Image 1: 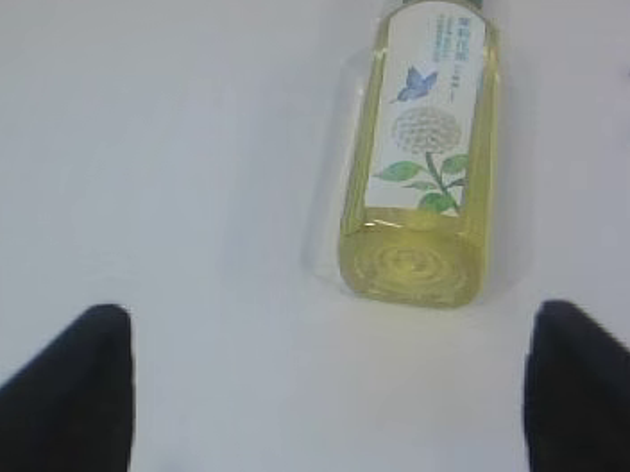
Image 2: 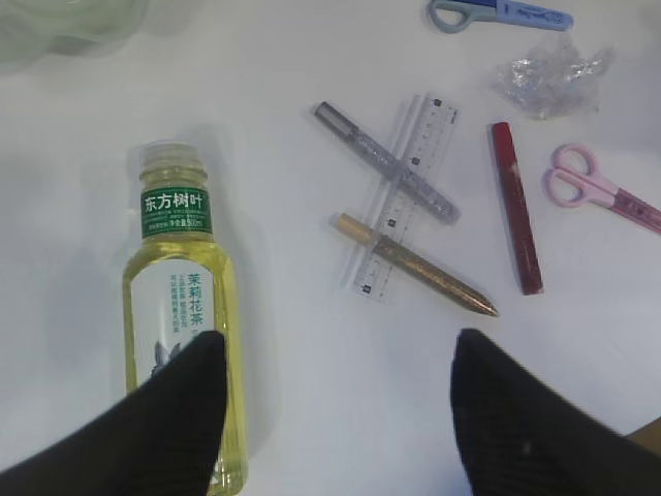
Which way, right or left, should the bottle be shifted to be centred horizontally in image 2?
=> Right
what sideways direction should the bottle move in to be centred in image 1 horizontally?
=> Left
